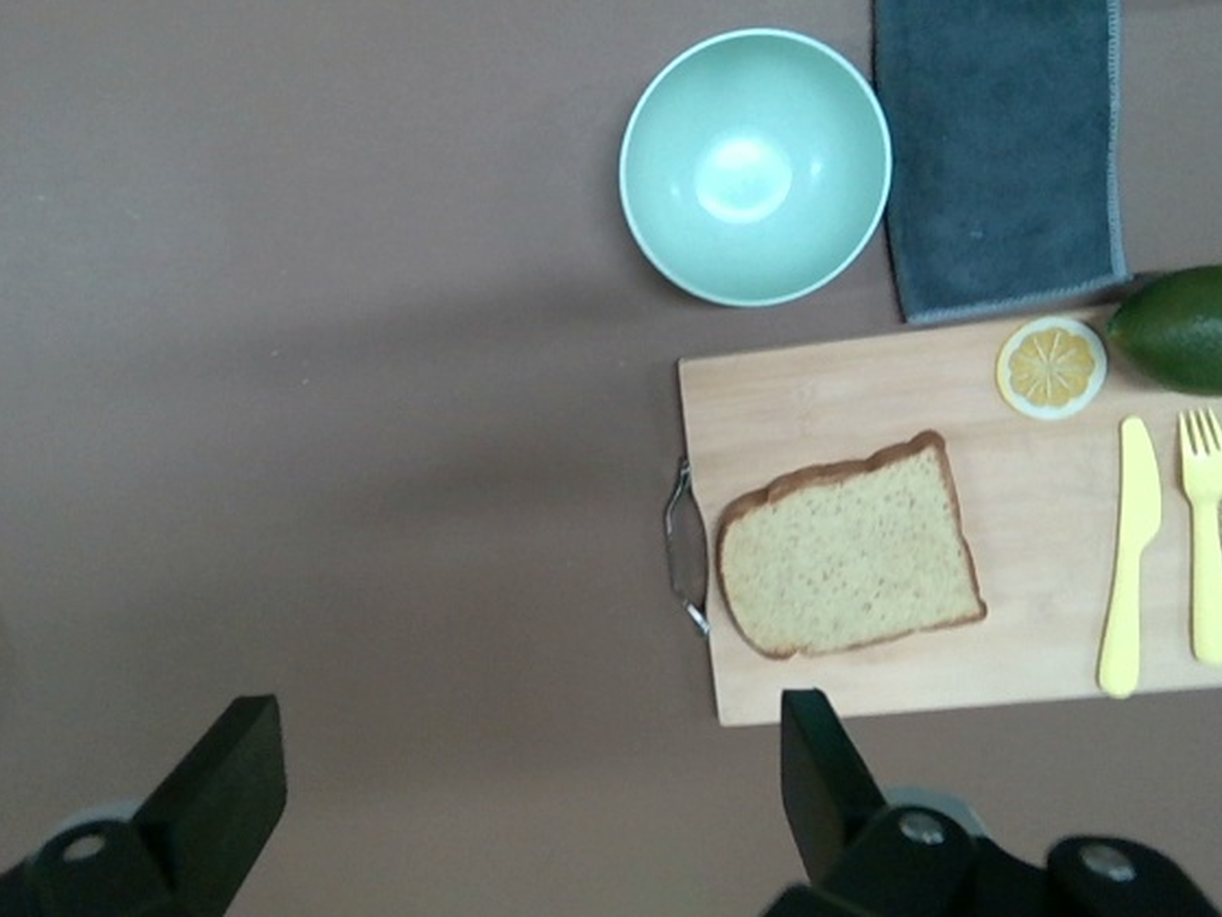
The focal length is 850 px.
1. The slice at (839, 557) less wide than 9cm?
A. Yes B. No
B
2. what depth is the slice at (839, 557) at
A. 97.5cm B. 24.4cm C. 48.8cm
C
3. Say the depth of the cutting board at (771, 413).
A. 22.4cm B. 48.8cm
B
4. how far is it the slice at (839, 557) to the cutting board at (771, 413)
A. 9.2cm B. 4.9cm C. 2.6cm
A
